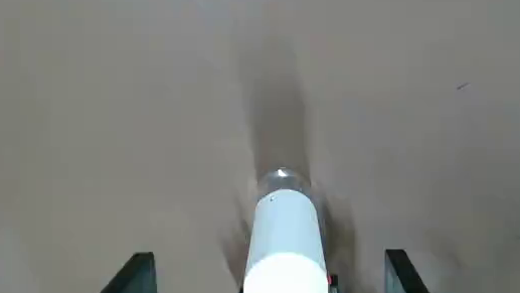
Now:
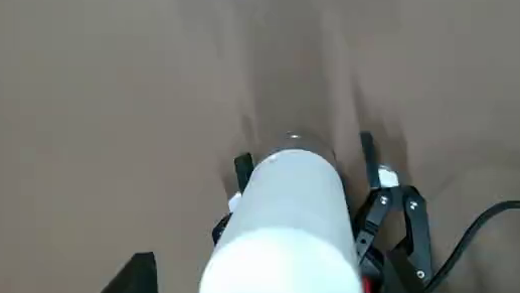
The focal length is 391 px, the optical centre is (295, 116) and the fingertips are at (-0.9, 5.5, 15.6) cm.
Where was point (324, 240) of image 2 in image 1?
[315, 263]
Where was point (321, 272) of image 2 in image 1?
[314, 282]
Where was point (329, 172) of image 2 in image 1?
[310, 208]
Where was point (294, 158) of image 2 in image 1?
[285, 197]
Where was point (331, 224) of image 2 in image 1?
[317, 250]
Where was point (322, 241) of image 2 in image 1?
[314, 265]
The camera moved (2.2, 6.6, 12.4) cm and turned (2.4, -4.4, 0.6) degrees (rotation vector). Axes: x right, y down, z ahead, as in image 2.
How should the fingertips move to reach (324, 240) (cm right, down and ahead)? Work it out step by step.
Same point in image 1: (315, 263)
Lens distortion: too large to triangulate
Estimated depth ≈ 14.5 cm
Right of the camera = (x - centre x) * depth / focal length = (324 - 295) * 14.5 / 391 = 1.1 cm
Down from the camera = (y - centre y) * depth / focal length = (240 - 116) * 14.5 / 391 = 4.6 cm
Offset = (right, down, depth) - fingertips = (1.1, 4.6, 14.5) - (-0.9, 5.5, 15.6) = (2.0, -0.9, -1.1) cm
If I closed now, would that point be between the fingertips? yes
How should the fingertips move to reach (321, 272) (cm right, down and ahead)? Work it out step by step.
Same point in image 1: (314, 282)
Lens distortion: small, but the shift is too small to rely on once the turn is undone
Estimated depth ≈ 14.3 cm
Right of the camera = (x - centre x) * depth / focal length = (321 - 295) * 14.3 / 391 = 1.0 cm
Down from the camera = (y - centre y) * depth / focal length = (272 - 116) * 14.3 / 391 = 5.7 cm
Offset = (right, down, depth) - fingertips = (1.0, 5.7, 14.3) - (-0.9, 5.5, 15.6) = (1.9, 0.2, -1.3) cm
If I closed now, would that point be between the fingertips? yes
